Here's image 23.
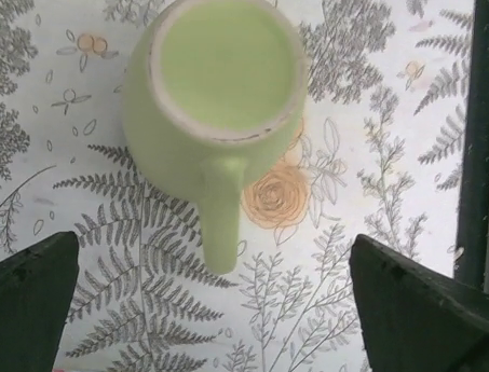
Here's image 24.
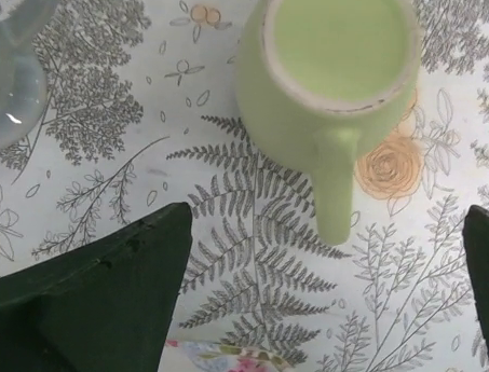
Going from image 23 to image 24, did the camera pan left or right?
left
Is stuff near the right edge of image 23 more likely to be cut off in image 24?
yes
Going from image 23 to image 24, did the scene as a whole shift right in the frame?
yes
